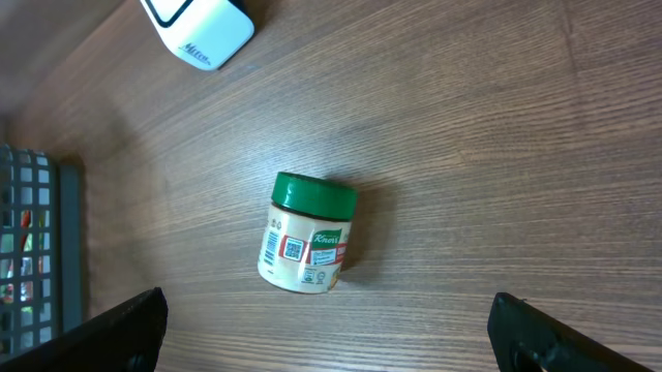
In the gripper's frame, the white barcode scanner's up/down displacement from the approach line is 7 centimeters up.
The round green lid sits 15 centimeters from the gripper's fingertips.
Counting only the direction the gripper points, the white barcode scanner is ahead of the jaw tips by 31 centimeters.
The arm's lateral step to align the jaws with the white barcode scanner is 13 centimeters left.
